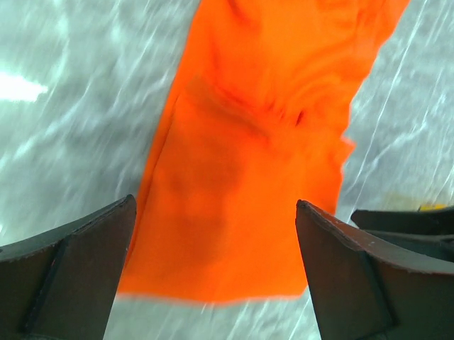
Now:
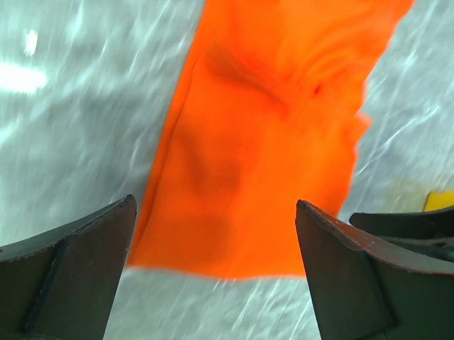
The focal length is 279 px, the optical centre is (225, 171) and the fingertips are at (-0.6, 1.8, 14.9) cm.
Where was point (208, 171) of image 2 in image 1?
[193, 198]
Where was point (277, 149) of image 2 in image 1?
[261, 175]
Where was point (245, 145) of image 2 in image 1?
[229, 173]
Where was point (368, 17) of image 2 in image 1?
[351, 43]
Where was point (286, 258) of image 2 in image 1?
[274, 279]
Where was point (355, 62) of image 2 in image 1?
[338, 88]
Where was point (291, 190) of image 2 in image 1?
[278, 211]
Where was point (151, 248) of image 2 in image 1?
[138, 271]
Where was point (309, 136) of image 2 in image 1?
[293, 160]
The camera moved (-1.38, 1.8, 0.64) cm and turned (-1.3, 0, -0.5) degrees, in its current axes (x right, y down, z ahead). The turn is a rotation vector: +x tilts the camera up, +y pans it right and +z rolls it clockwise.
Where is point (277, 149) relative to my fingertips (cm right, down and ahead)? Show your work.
Same point in image 1: (261, 175)
Lens distortion: small
With the camera's turn undone = (261, 175) rotated by (1.3, 0, 0.5) degrees = (261, 169)
Parallax in y = 169 - 149 = 20 px
Pixels from centre = 169 - 171 = -2 px
Depth = (focal length * move down - pixels from centre * move ahead) / parallax = (279 * 1.8 - (-2) * 0.64) / 20 = (502.2 - (-1.28)) / 20 = 503.48 / 20 = 25.2 cm
Right of the camera = (x - centre x) * depth / focal length = (277 - 225) * 25.2 / 279 = 4.7 cm
Down from the camera = (y - centre y) * depth / focal length = (149 - 171) * 25.2 / 279 = -2.0 cm
From the fingertips = (right, down, depth) - fingertips = (4.7, -2.0, 25.2) - (-0.6, 1.8, 14.9) = (5.3, -3.8, 10.3) cm
Would closing now pinch that exact spot? no
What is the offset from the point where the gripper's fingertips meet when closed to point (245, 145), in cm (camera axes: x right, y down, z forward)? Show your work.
Same point in image 1: (229, 173)
Lens distortion: small
With the camera's turn undone = (229, 173) rotated by (1.3, 0, 0.5) degrees = (229, 167)
Parallax in y = 167 - 145 = 22 px
Pixels from centre = 167 - 171 = -4 px
Depth = (focal length * move down - pixels from centre * move ahead) / parallax = (279 * 1.8 - (-4) * 0.64) / 22 = (502.2 - (-2.56)) / 22 = 504.76 / 22 = 22.9 cm
Right of the camera = (x - centre x) * depth / focal length = (245 - 225) * 22.9 / 279 = 1.6 cm
Down from the camera = (y - centre y) * depth / focal length = (145 - 171) * 22.9 / 279 = -2.1 cm
From the fingertips = (right, down, depth) - fingertips = (1.6, -2.1, 22.9) - (-0.6, 1.8, 14.9) = (2.2, -3.9, 8.0) cm
Would closing now pinch that exact spot? no
